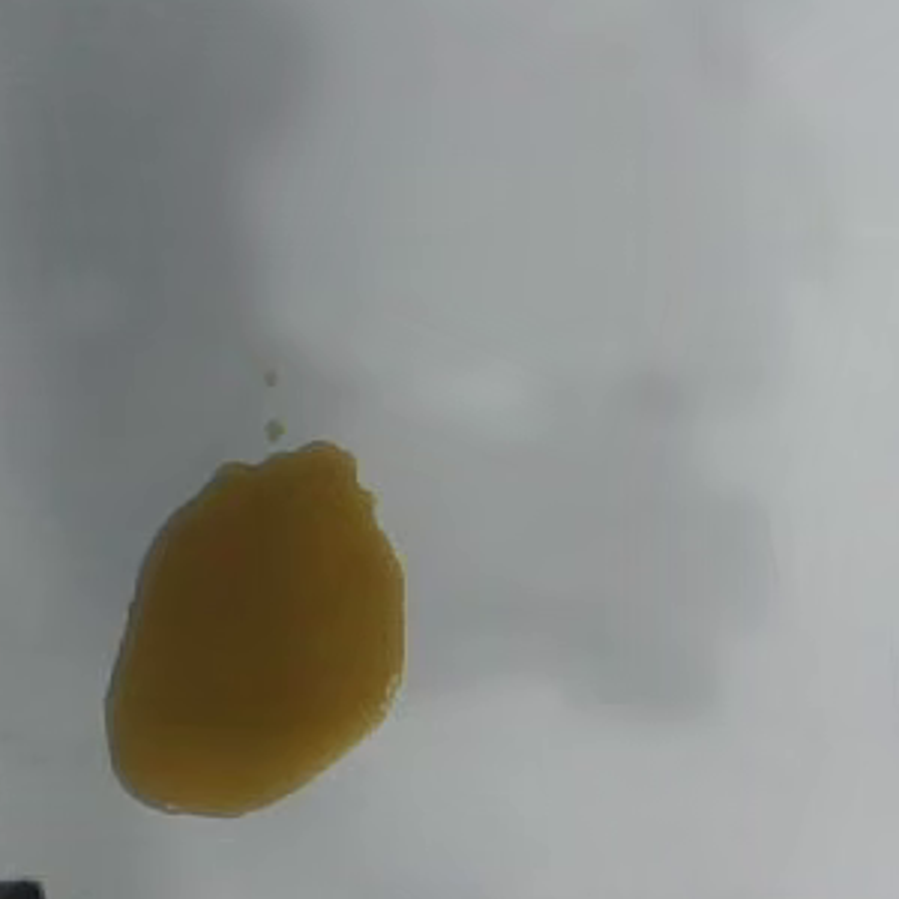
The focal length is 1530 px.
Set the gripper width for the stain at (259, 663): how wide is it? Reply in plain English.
The stain at (259, 663) is roughly 5.1 centimetres across.
